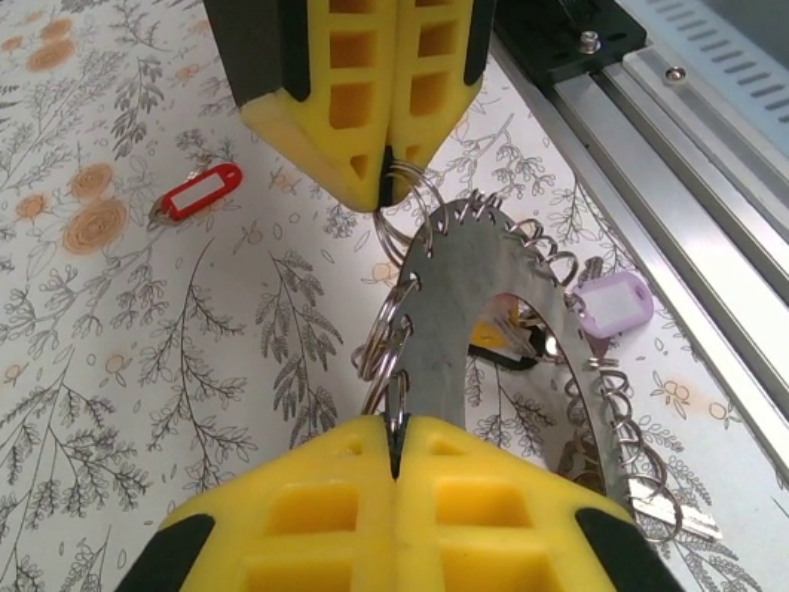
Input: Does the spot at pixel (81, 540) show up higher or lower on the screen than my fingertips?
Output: lower
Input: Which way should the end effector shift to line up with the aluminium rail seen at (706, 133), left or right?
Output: right
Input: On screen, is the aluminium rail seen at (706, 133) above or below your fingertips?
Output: above
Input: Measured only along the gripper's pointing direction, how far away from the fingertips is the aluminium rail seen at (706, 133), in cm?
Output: about 21.1 cm
